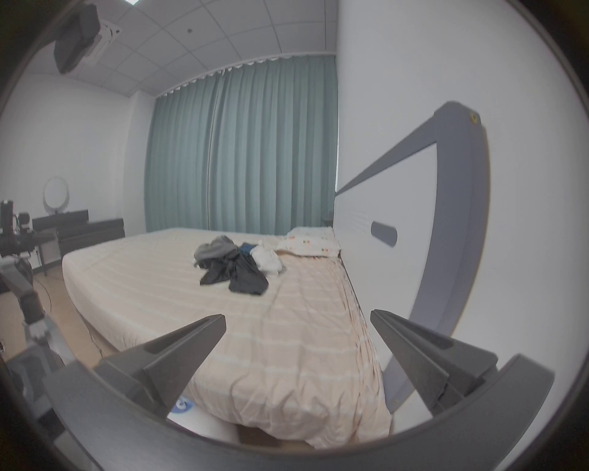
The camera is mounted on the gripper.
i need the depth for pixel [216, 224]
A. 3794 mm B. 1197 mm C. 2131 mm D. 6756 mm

C

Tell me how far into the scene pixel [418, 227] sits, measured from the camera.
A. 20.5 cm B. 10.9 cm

A

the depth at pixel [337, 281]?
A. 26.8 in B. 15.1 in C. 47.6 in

A

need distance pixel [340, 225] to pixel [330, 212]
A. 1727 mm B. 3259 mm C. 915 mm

C

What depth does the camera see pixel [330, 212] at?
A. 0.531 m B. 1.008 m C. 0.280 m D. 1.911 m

D

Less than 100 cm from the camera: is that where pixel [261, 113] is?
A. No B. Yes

A

